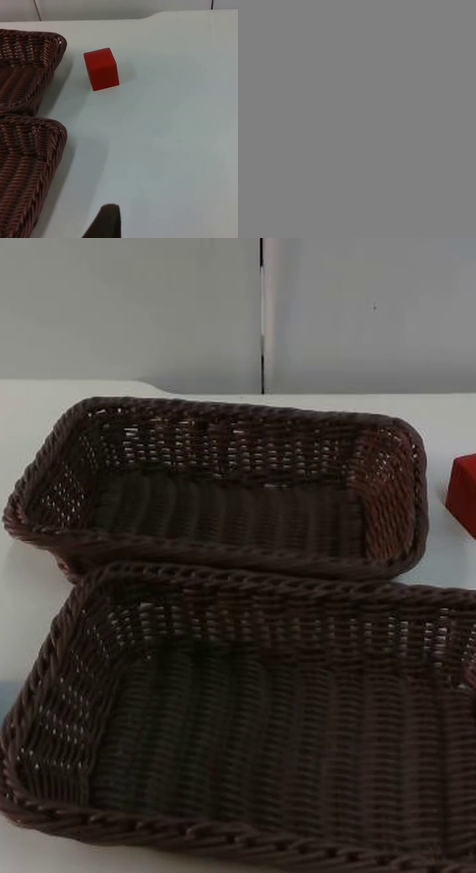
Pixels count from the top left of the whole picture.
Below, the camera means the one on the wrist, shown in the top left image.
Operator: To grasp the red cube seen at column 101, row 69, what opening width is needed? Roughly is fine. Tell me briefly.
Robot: The width across the red cube seen at column 101, row 69 works out to 0.05 meters.
